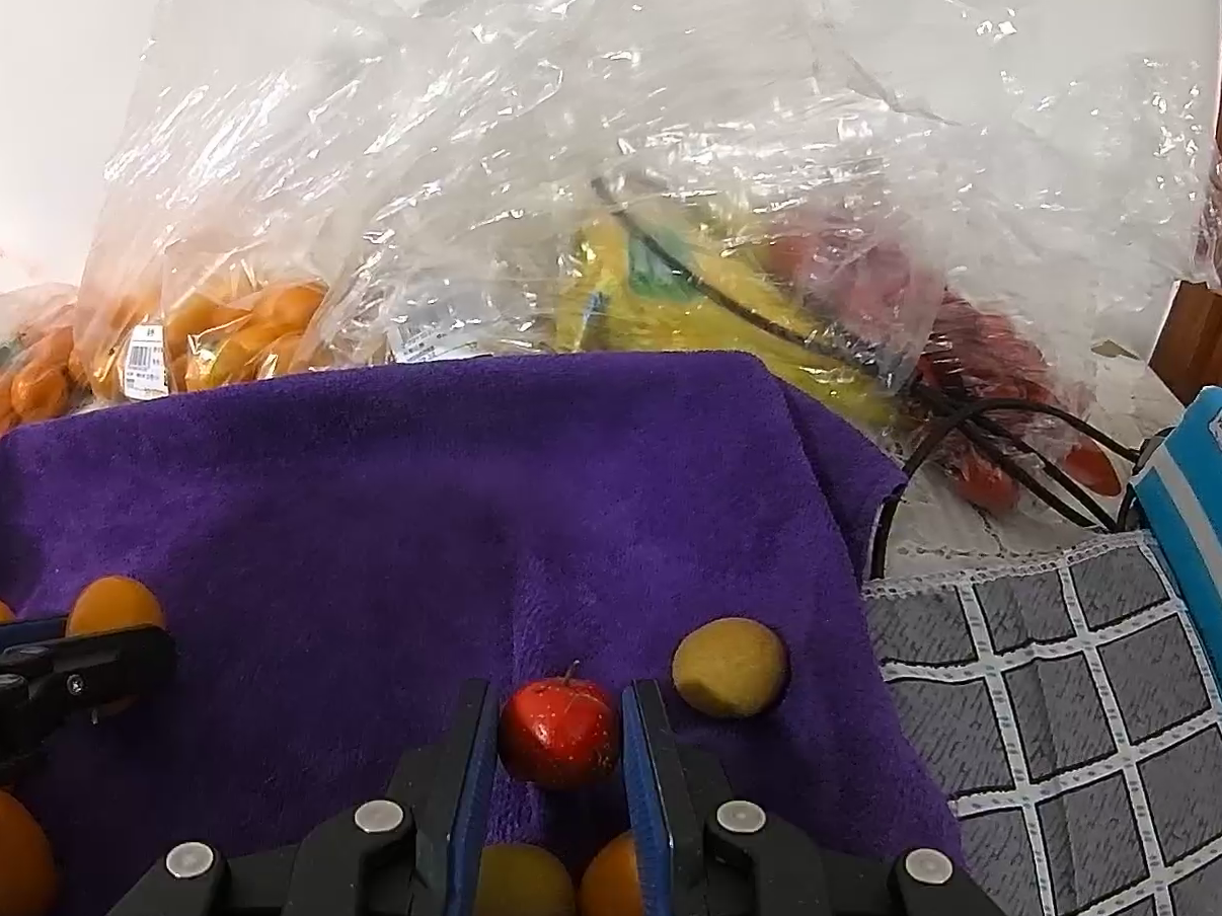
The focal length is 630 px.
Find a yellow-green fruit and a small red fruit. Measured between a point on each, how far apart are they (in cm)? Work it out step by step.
Yellow-green fruit: at (730, 667), depth ≈ 13.2 cm
Small red fruit: at (555, 736), depth ≈ 11.1 cm
Gap in the image plane ≈ 3.9 cm
Depth gap = 13.2 - 11.1 = 2.1 cm
Straight-line distance = sqrt(gap in the image plane^2 + depth gap^2) = sqrt(3.9^2 + 2.1^2) = 4.4 cm
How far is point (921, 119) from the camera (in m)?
0.131
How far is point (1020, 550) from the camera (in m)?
0.165
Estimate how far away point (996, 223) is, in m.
0.178
